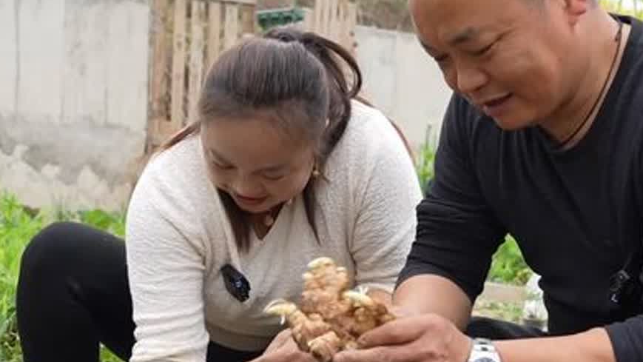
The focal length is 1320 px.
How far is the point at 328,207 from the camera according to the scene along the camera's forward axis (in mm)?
2737

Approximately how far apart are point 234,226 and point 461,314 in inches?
20.5

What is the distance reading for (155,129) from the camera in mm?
11262

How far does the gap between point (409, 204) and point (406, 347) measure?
908 millimetres

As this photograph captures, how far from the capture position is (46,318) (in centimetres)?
304

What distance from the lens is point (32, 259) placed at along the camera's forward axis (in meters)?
3.05

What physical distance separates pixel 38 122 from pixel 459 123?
27.8 ft

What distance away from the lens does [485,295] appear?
7.31 meters

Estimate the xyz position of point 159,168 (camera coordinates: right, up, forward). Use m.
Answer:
(-0.33, 0.03, 2.73)

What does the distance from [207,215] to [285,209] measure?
170 mm

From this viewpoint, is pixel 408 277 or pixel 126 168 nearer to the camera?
pixel 408 277

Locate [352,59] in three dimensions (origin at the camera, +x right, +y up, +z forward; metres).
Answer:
(0.07, 0.26, 2.82)

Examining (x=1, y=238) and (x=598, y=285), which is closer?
(x=598, y=285)

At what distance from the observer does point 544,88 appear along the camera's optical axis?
6.77 feet

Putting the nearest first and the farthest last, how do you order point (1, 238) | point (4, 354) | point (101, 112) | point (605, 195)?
1. point (605, 195)
2. point (4, 354)
3. point (1, 238)
4. point (101, 112)

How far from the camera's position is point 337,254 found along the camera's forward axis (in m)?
2.80

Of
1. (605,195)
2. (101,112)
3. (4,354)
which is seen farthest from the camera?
(101,112)

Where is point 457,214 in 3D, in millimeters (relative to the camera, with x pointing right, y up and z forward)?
(257, -63, 2507)

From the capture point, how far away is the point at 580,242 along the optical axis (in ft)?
7.41

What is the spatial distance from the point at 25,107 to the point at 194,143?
8.04 m

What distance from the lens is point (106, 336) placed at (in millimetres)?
3157

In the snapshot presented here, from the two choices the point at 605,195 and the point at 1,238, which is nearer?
the point at 605,195

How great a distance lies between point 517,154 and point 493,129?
0.09 metres
